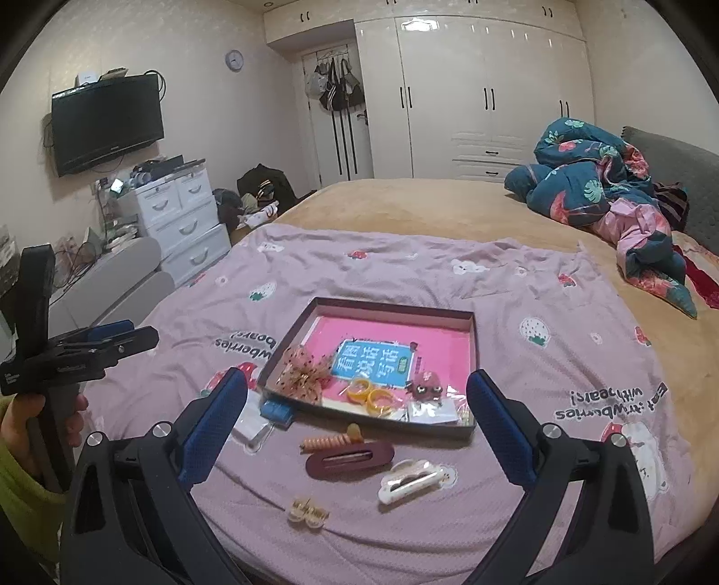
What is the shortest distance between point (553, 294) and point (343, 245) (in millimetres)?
570

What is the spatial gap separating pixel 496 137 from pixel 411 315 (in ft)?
8.182

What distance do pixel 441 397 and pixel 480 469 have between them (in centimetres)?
12.0

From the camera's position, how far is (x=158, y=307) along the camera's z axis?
603 millimetres

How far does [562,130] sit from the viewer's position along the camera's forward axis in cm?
88.6

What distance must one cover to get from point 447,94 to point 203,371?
2.749m

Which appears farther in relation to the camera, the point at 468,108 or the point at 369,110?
the point at 369,110

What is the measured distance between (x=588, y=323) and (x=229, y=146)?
259.5cm

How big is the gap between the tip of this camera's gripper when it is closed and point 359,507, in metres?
0.227

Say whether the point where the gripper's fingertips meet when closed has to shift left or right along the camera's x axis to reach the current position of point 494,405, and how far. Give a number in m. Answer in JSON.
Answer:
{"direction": "right", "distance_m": 0.049}

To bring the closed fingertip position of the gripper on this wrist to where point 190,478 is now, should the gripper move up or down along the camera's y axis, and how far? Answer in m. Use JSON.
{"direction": "down", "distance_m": 0.018}

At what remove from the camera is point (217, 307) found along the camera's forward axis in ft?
1.917

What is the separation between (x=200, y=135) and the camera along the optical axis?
163.3 cm

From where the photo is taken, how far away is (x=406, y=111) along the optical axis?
85.42 inches

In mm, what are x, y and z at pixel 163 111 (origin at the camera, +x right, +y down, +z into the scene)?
(-1336, -1276, 1225)

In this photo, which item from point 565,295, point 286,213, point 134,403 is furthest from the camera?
point 286,213

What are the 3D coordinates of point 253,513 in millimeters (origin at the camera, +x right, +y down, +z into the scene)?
(-122, 256, 234)

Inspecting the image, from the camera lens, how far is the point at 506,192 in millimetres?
1301

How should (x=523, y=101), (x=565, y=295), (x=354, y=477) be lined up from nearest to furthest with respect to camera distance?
(x=354, y=477)
(x=565, y=295)
(x=523, y=101)

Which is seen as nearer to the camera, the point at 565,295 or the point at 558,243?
the point at 565,295

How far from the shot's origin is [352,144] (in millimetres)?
2990

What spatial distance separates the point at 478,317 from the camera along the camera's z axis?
47.3 centimetres

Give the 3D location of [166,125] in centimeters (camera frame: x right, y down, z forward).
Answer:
(-132.2, -118.6, 129.9)

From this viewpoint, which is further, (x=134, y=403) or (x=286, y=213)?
(x=286, y=213)

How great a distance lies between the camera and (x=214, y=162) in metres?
1.851

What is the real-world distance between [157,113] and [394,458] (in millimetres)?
1964

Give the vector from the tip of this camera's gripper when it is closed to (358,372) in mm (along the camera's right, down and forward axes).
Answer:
(1, 81, 282)
